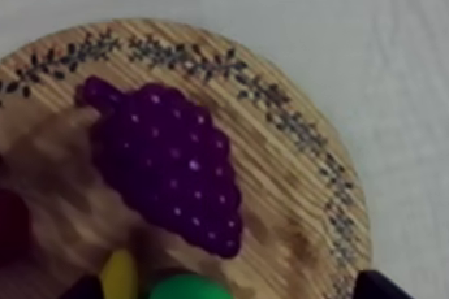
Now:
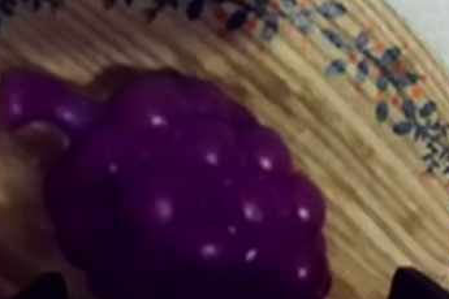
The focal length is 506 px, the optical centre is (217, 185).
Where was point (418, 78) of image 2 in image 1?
[289, 100]
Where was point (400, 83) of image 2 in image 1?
[278, 102]
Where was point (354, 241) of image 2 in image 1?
[260, 191]
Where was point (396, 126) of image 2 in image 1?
[278, 125]
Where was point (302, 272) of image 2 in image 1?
[219, 171]
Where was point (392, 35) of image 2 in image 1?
[273, 78]
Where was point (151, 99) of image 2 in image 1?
[152, 90]
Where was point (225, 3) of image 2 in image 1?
[186, 62]
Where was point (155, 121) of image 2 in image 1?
[155, 100]
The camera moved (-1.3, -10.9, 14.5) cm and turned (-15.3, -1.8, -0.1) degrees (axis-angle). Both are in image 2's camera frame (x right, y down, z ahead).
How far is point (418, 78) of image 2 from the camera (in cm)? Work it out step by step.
Same point in image 1: (289, 100)
Lens distortion: too large to triangulate
Depth ≈ 17.3 cm
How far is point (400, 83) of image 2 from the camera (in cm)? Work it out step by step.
Same point in image 1: (278, 102)
Lens distortion: too large to triangulate
Depth ≈ 17.2 cm
